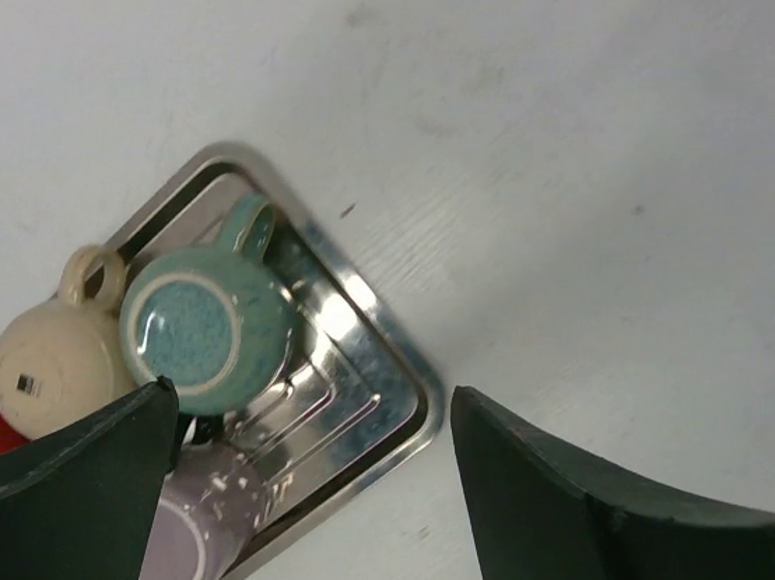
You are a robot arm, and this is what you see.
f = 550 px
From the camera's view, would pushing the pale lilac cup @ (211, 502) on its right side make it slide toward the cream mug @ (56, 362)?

yes

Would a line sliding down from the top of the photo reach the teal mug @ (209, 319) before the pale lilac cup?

yes

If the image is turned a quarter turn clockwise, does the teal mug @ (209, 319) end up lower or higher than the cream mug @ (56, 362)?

lower

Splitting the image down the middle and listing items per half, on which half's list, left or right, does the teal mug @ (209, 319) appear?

left

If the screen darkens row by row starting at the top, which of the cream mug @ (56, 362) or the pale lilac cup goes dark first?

the cream mug

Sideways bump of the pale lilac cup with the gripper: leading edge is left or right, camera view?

left

